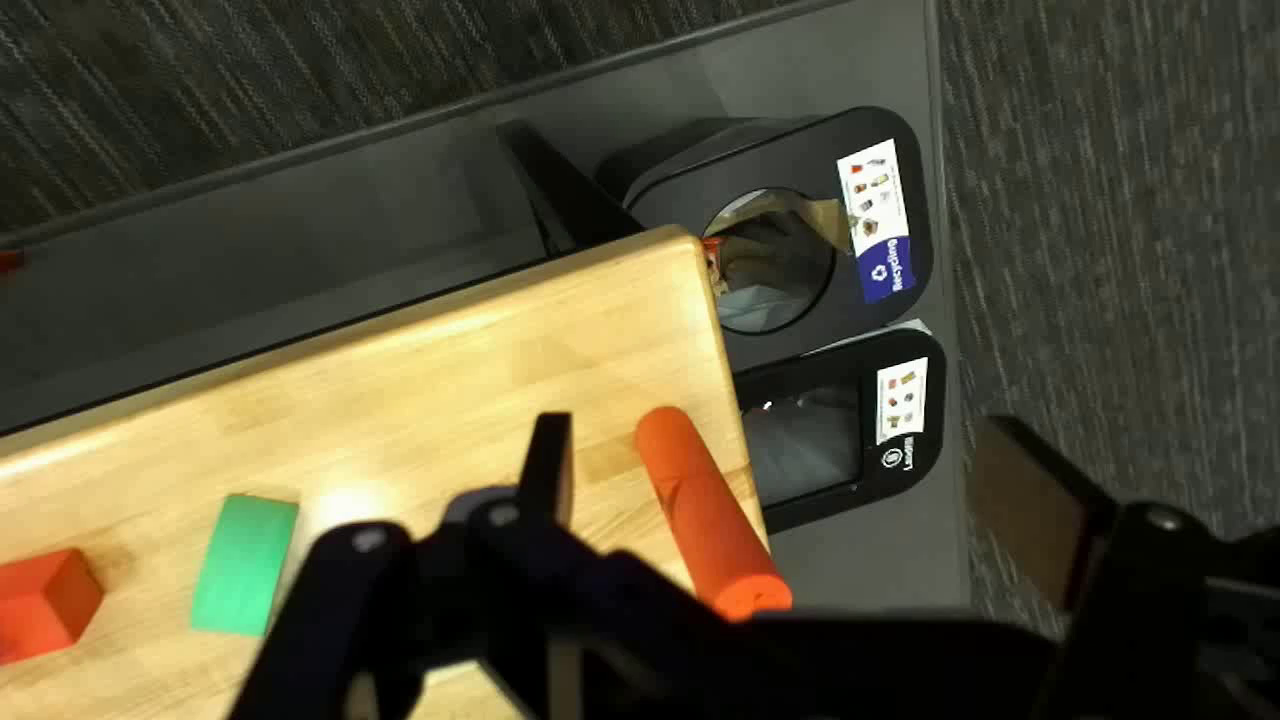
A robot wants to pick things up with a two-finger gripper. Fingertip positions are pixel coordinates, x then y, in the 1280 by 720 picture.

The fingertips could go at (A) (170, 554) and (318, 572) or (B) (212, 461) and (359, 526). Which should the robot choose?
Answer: A

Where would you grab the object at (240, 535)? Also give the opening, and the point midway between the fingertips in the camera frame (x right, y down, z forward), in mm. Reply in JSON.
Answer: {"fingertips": [[188, 548], [304, 567]], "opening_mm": 59, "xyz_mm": [-215, 108, 401]}

